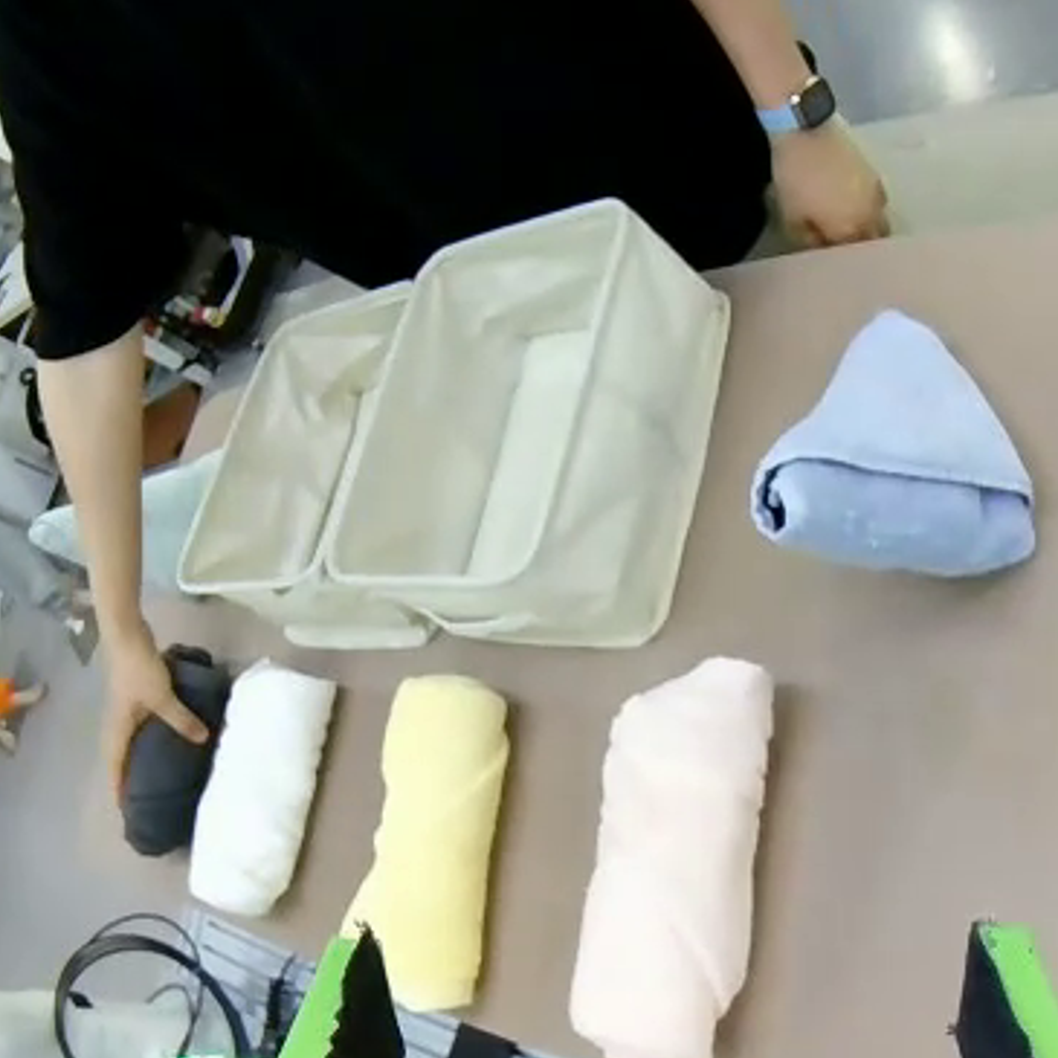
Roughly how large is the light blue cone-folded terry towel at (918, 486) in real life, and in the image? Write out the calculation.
True size ≈ 14.0 cm
Opposite edges: (816, 409), (1018, 561)
Size in pixels = √((1018 − 816)² + (561 − 409)²) = 253 px
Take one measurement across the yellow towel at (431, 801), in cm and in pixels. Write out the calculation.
True size ≈ 23.0 cm
Opposite edges: (406, 1003), (447, 675)
Size in pixels = √((447 − 406)² + (1003 − 675)²) = 331 px
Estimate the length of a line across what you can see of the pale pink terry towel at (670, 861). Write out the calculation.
True size ≈ 9.0 cm
Opposite edges: (598, 851), (753, 874)
Size in pixels = √((753 − 598)² + (874 − 851)²) = 157 px
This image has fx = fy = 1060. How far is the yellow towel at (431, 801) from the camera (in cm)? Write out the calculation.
Distance from the camera = focal length × true size ÷ size in pixels = 1060 × 23.0 ÷ 331 = 73.7 cm
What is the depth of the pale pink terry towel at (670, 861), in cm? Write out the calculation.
Distance from the camera = focal length × true size ÷ size in pixels = 1060 × 9.0 ÷ 157 = 60.8 cm
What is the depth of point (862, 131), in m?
2.004
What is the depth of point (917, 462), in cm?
52.3
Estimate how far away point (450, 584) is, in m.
0.650
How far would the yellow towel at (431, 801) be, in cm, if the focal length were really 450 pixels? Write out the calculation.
Distance from the camera = focal length × true size ÷ size in pixels = 450 × 23.0 ÷ 331 = 31.3 cm
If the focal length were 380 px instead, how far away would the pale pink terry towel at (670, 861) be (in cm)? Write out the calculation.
Distance from the camera = focal length × true size ÷ size in pixels = 380 × 9.0 ÷ 157 = 21.8 cm
